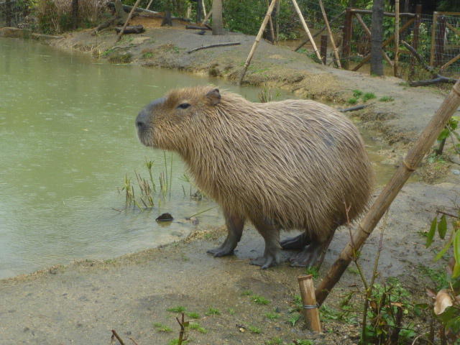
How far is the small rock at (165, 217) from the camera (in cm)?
564.5
